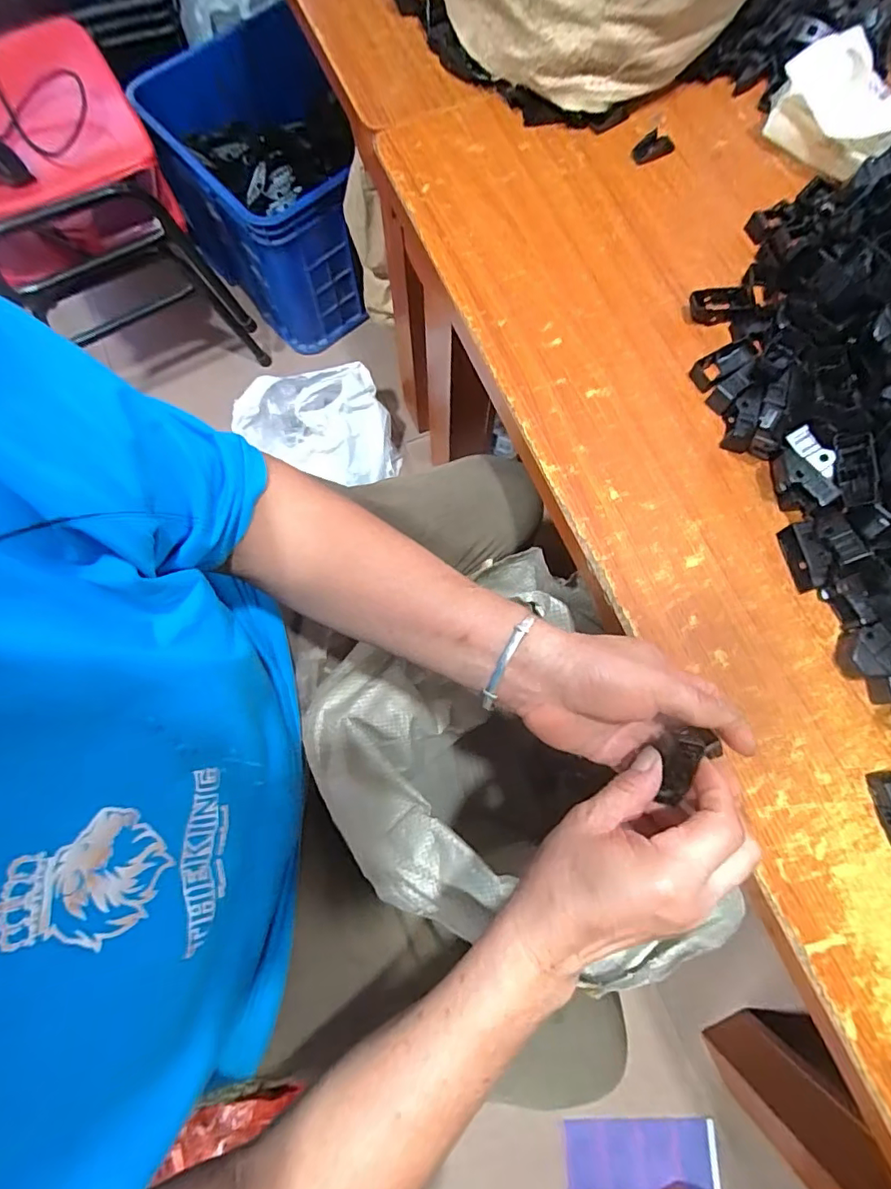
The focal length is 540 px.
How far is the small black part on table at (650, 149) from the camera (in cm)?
50.4
